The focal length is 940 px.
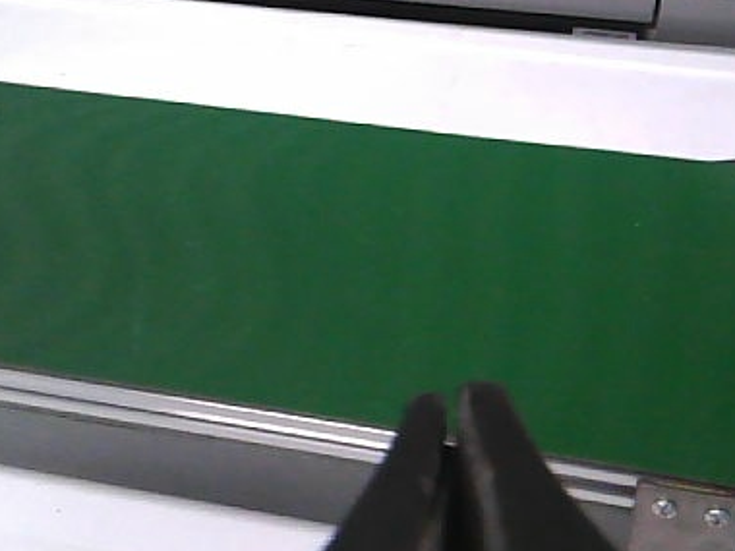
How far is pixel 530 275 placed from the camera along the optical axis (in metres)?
0.346

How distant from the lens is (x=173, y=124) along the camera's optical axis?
42.5 cm

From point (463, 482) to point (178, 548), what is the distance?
29.4cm

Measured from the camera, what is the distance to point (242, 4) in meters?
0.608

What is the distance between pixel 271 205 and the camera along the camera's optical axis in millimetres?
385

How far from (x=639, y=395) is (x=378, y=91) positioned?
0.915ft

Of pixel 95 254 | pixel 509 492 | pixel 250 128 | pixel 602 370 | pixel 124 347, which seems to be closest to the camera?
pixel 509 492

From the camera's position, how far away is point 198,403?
0.331 metres

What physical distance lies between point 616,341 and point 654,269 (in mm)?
37

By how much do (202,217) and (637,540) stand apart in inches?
7.97

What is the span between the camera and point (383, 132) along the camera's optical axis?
40.6 cm

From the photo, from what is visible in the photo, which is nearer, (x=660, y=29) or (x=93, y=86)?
(x=660, y=29)

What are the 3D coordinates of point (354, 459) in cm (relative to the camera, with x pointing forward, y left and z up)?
(32.6, 0.4, -6.1)

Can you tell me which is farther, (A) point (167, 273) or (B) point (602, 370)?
(A) point (167, 273)

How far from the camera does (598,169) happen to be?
0.377 metres

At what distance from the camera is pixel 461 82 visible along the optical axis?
529 mm

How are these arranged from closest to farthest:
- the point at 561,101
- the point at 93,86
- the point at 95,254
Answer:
the point at 95,254 < the point at 561,101 < the point at 93,86

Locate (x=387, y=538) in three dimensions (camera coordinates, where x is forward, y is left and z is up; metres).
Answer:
(0.082, -0.002, -0.022)

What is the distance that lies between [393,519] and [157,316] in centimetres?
27.8

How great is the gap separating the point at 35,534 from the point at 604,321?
0.223 metres

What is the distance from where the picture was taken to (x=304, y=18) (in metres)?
0.592

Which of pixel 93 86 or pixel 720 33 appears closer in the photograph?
pixel 720 33

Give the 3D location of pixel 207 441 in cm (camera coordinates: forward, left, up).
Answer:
(34.6, 5.5, -5.8)
